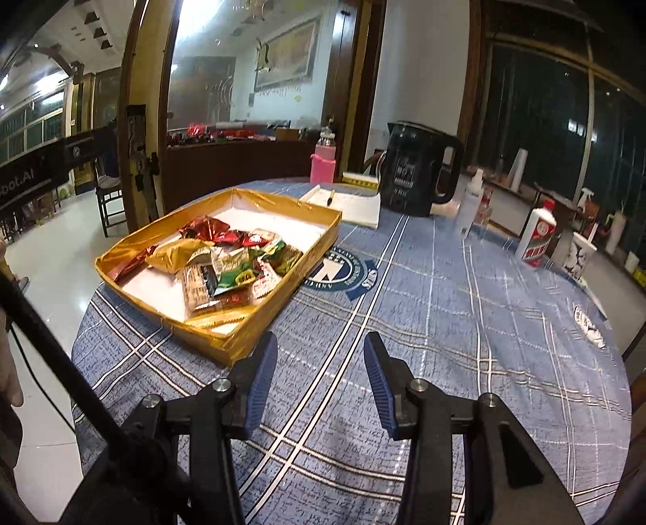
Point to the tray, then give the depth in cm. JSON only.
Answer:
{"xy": [194, 331], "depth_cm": 16.2}

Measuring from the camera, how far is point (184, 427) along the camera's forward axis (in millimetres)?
62

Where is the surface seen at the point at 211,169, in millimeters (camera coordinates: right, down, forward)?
(-616, -585, 1223)

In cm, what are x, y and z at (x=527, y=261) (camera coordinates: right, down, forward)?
(50.7, -2.8, 45.1)

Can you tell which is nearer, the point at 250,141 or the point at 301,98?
the point at 250,141

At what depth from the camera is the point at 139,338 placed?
185 millimetres

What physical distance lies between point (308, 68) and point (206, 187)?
1.128 meters

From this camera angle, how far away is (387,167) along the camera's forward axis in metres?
0.574

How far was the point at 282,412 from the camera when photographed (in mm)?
160

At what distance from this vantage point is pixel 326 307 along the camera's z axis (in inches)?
10.48

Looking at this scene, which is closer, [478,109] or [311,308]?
[311,308]

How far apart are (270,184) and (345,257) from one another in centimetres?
39.9

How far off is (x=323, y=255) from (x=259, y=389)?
0.932 ft

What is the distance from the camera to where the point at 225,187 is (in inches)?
52.83

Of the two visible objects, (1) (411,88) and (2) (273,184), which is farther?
(1) (411,88)

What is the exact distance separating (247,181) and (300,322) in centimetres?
138.2

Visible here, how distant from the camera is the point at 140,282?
9.65 inches

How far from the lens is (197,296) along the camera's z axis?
0.716ft
